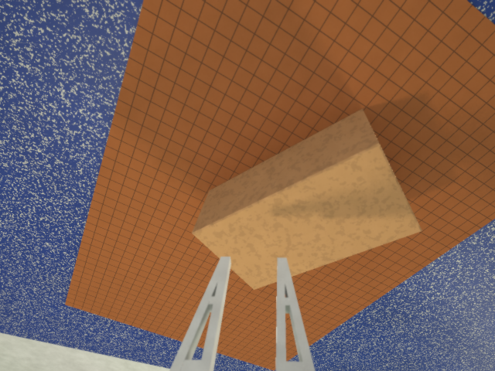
**What forward advance puts the fingertips level with the box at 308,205? Give it in cm.**
2.9

**Figure out whether the box lies left or right of the hand.**
right

**How far forward until the jaws are level with the surface at 322,76? Give it in cm.**
7.4

**Determine whether the gripper is lined up with the surface at 205,45 to a tolerance of 4 cm.**
No.

